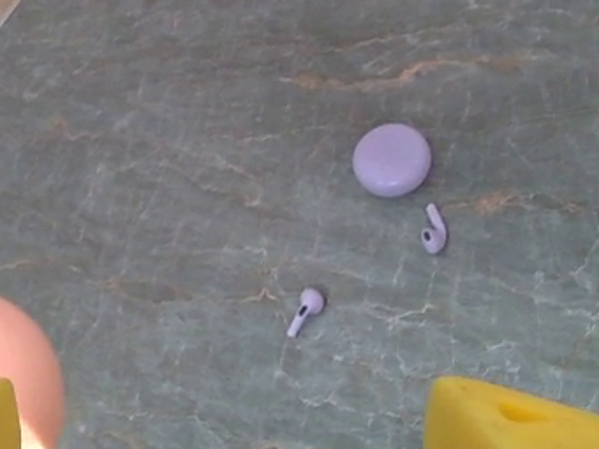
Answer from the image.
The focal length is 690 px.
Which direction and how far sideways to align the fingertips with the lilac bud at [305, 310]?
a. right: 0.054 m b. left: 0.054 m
a.
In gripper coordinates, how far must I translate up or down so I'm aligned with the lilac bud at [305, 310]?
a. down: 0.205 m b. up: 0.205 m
a.
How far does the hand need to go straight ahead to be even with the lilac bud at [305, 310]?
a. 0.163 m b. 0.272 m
b.
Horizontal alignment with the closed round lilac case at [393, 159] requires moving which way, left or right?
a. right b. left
a.
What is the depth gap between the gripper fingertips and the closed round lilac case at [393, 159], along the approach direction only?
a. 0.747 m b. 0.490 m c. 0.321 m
c.
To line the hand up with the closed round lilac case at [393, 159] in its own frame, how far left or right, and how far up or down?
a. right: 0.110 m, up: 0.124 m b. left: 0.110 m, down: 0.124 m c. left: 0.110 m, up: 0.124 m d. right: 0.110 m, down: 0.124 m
d.
